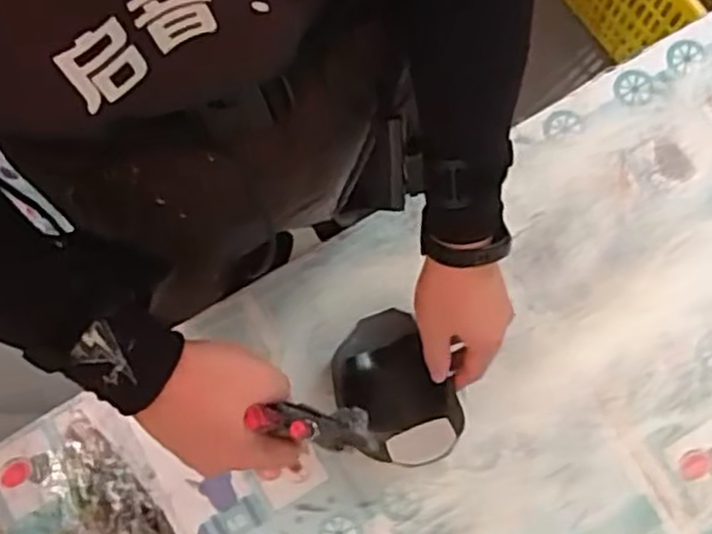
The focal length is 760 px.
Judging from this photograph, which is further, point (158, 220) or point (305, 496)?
point (305, 496)

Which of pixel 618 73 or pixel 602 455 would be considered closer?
pixel 602 455

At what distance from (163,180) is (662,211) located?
1.655ft

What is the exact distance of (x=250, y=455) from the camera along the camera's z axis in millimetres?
502

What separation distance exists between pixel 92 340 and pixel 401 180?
0.805 feet

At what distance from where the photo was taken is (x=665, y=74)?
0.782m

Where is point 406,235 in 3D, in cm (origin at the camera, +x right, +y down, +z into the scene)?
(4.9, -3.1, 74.6)

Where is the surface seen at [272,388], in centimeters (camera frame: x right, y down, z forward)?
(-5.4, 7.8, 49.0)

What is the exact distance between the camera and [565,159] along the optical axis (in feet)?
2.533

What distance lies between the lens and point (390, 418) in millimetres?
689

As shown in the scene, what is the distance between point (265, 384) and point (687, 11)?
1.099m

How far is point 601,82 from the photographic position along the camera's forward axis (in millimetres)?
781

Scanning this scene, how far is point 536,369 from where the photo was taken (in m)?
0.715

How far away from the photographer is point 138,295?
50.0cm

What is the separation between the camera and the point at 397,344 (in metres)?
0.706

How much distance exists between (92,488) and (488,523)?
1.212 ft

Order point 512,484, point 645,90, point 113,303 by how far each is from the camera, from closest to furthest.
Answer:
point 113,303
point 512,484
point 645,90

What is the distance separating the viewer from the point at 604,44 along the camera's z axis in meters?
1.557

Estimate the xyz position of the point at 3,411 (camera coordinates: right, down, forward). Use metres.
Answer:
(-0.568, 0.234, 1.223)

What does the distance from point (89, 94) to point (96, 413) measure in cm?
44.5

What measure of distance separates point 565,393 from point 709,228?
0.723 feet

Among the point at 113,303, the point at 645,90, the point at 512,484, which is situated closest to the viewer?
the point at 113,303
